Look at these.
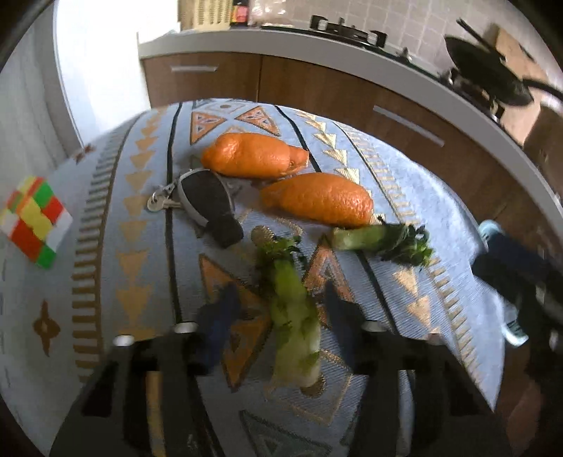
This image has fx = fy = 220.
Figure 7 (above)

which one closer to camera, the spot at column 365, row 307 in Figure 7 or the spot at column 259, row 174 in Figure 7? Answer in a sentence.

Depth-wise, of the spot at column 365, row 307 in Figure 7 and the spot at column 259, row 174 in Figure 7, the nearer is the spot at column 365, row 307 in Figure 7.

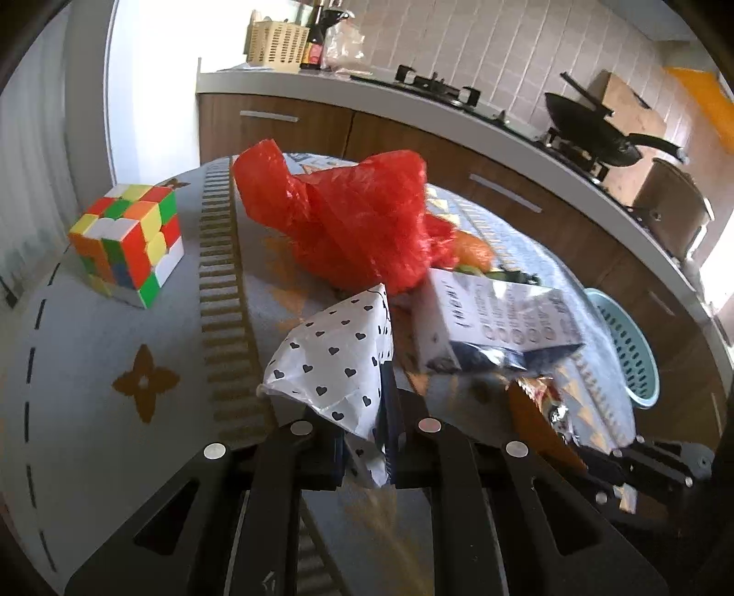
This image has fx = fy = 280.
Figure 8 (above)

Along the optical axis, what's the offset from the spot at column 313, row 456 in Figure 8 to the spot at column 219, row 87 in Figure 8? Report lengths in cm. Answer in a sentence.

Relative to the spot at column 313, row 456 in Figure 8, the spot at column 219, row 87 in Figure 8 is further back by 33.7 centimeters.

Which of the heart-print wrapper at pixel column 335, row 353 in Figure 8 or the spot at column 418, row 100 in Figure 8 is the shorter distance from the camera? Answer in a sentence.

Comparing the heart-print wrapper at pixel column 335, row 353 in Figure 8 with the spot at column 418, row 100 in Figure 8, the nearer to the camera is the heart-print wrapper at pixel column 335, row 353 in Figure 8.

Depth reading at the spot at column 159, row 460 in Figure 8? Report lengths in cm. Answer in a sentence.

The camera sees the spot at column 159, row 460 in Figure 8 at a depth of 9.0 centimeters.

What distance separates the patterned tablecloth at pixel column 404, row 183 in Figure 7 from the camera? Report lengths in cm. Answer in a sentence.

From where the picture was taken, the patterned tablecloth at pixel column 404, row 183 in Figure 7 is about 20.2 centimeters away.

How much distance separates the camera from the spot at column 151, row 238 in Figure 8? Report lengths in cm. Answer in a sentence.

The depth at the spot at column 151, row 238 in Figure 8 is 12.2 centimeters.

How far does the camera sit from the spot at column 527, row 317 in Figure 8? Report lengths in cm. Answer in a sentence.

Looking through the camera, the spot at column 527, row 317 in Figure 8 is about 17.4 centimeters away.

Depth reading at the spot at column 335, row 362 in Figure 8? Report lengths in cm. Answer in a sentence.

The photo places the spot at column 335, row 362 in Figure 8 at a depth of 8.9 centimeters.

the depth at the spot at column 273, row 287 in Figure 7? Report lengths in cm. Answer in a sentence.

In camera coordinates, the spot at column 273, row 287 in Figure 7 has a depth of 11.5 centimeters.

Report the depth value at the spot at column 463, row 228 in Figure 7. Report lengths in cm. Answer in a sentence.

The spot at column 463, row 228 in Figure 7 has a depth from the camera of 18.6 centimeters.

